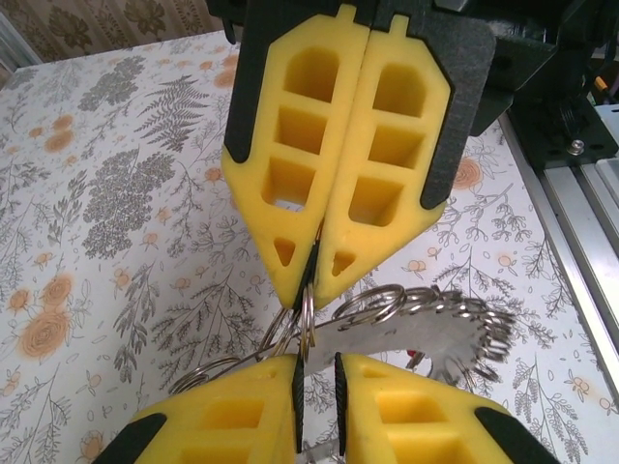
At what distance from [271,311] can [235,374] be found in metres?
0.228

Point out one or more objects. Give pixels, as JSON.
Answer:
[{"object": "keyring", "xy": [380, 314]}]

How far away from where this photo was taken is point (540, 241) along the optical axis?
29.7 cm

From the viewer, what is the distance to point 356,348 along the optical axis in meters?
0.132

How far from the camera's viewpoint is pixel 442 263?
0.301 m

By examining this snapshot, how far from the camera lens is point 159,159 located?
0.435 meters

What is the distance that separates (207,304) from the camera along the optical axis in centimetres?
31.8

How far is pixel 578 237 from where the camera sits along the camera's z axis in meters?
0.294

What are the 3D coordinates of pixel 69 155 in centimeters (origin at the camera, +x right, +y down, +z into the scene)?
(-30.9, -9.8, 47.2)

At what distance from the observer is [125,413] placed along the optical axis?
279 mm

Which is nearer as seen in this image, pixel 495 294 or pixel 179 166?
pixel 495 294

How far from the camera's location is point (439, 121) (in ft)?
0.260

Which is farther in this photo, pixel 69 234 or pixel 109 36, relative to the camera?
pixel 109 36

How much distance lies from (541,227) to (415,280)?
113 millimetres

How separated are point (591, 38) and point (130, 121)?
0.501m

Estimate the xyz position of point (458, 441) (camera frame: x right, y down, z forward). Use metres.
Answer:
(0.023, 0.032, 0.058)

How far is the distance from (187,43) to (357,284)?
0.489 metres

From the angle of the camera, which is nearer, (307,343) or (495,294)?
(307,343)
